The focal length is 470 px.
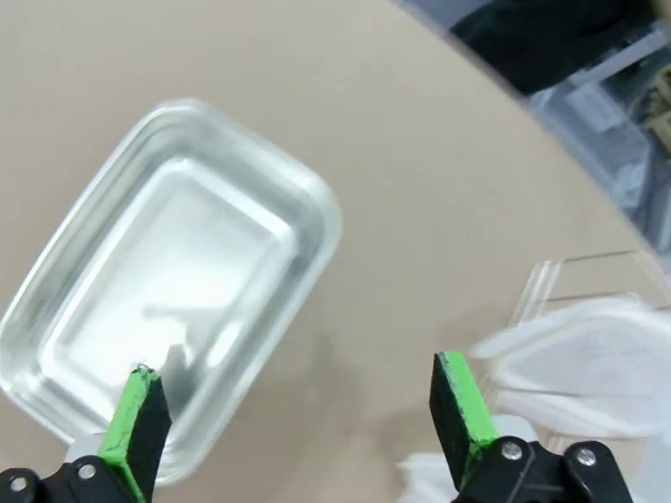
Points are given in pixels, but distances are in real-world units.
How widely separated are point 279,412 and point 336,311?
2.97 inches

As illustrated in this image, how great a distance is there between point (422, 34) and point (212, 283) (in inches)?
11.14

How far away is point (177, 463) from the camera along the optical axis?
9.53 inches

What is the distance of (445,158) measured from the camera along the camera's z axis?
14.09 inches

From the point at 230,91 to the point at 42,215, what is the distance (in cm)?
16.1

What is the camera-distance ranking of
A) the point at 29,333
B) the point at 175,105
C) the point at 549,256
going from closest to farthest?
the point at 29,333 → the point at 175,105 → the point at 549,256

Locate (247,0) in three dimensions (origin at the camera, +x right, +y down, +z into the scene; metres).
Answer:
(-0.072, -0.213, 0.356)

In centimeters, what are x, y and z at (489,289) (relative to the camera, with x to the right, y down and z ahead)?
(11.6, 2.8, 33.9)

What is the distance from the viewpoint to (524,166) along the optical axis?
37.8 centimetres

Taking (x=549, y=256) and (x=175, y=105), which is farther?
(x=549, y=256)

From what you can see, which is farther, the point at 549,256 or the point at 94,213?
the point at 549,256

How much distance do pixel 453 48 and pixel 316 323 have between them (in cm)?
27.7

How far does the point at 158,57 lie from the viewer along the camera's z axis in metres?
0.323

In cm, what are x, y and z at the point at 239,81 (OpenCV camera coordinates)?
(-7.1, -12.8, 33.3)

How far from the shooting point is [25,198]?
27.3 centimetres

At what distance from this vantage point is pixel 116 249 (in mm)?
282

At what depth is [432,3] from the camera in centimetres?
145.9

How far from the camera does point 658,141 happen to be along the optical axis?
1732mm

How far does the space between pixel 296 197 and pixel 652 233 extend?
1736mm

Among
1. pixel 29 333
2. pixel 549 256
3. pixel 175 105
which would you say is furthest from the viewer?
pixel 549 256

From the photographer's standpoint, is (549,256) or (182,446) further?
(549,256)

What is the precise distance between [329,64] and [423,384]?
0.826 feet

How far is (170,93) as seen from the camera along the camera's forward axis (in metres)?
0.318
